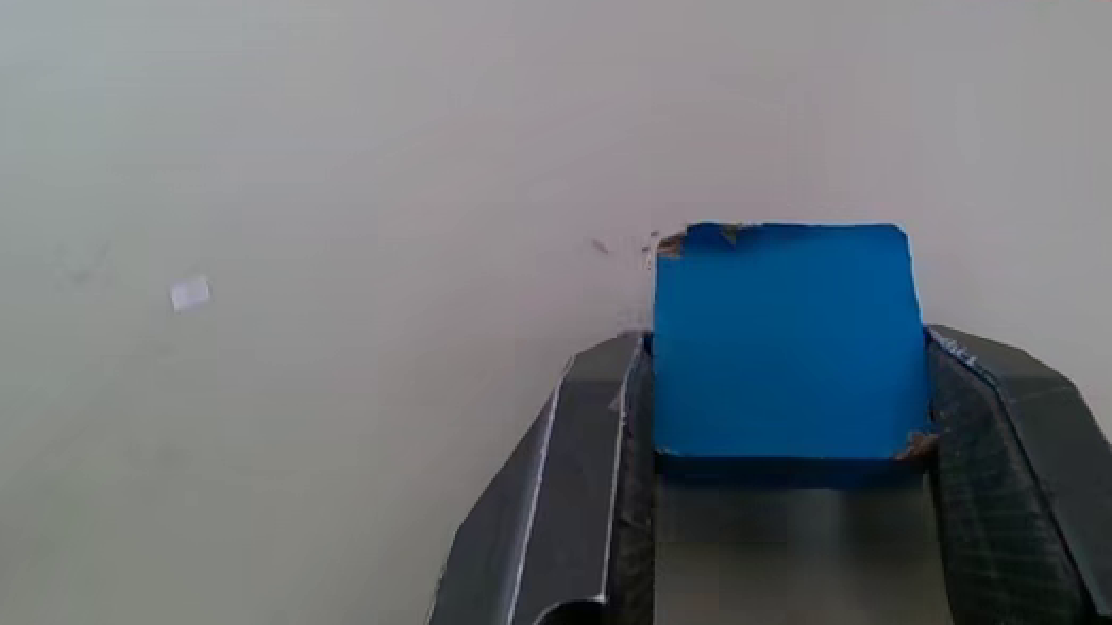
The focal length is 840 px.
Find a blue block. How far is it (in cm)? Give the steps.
Location: (789, 339)
Endpoints: (653, 355), (925, 355)
Size in the image = 925 - 653 = 272 px
Actual size ≈ 3.0 cm
Distance = focal length × actual size / size in the image = 840 × 3.0 / 272 = 9.3 cm
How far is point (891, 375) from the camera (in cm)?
9.3
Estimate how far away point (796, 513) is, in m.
0.092
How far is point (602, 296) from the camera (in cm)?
10.6
